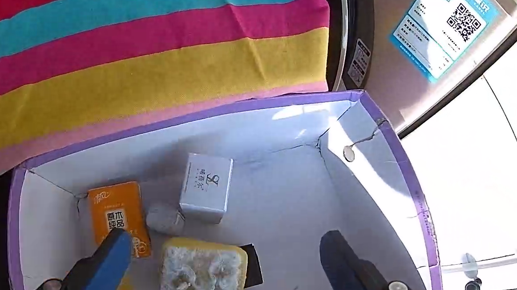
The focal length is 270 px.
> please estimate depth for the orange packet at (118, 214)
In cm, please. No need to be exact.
approx. 24 cm
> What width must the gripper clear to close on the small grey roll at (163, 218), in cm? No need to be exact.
approx. 3 cm
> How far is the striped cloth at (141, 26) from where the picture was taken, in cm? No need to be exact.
approx. 18 cm
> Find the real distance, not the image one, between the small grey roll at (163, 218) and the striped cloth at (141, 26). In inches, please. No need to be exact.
approx. 6 in
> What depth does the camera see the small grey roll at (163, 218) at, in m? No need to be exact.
approx. 0.23 m
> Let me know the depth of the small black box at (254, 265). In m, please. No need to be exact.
approx. 0.23 m
